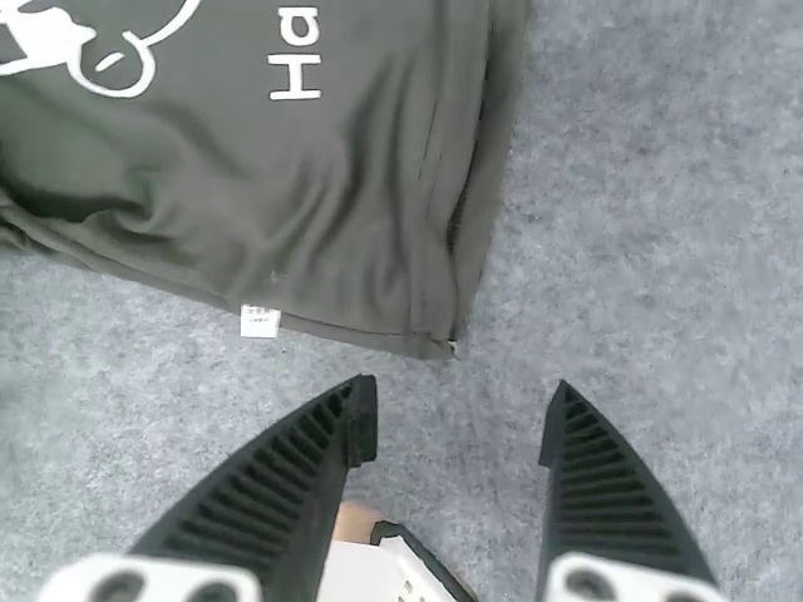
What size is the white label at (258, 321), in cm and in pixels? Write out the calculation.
True size ≈ 1.7 cm
Endpoints: (241, 321), (280, 323)
Size in pixels = sqrt((280 - 241)^2 + (323 - 321)^2) = 39 px
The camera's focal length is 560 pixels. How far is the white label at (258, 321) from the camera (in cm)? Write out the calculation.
Distance = focal length * true size / size in pixels = 560 * 1.7 / 39 = 24.4 cm
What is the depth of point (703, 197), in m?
0.235
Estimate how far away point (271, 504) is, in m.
0.091
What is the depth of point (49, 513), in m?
0.254
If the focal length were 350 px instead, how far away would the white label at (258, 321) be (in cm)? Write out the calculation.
Distance = focal length * true size / size in pixels = 350 * 1.7 / 39 = 15.3 cm
